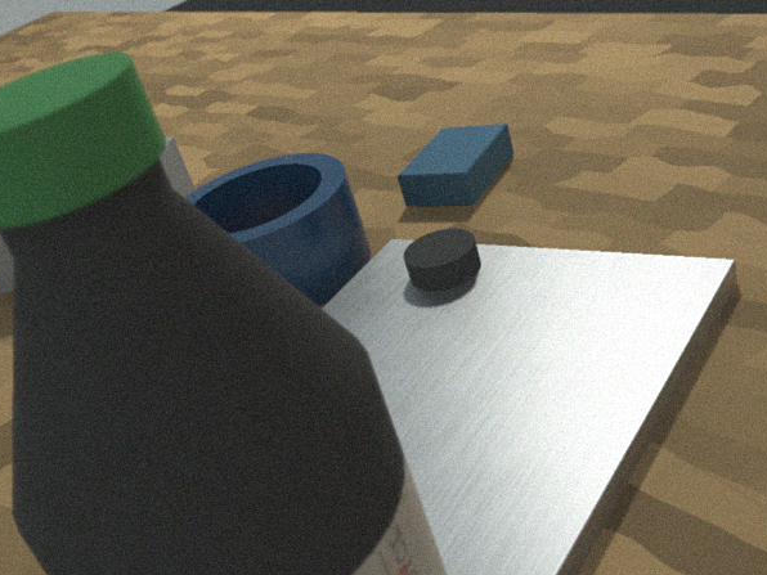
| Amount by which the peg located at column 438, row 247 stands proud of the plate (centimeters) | 1.3 cm |
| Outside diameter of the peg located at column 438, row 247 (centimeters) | 3.4 cm |
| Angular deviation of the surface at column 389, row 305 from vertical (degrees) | 90 degrees |
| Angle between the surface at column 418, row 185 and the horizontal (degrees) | 90 degrees |
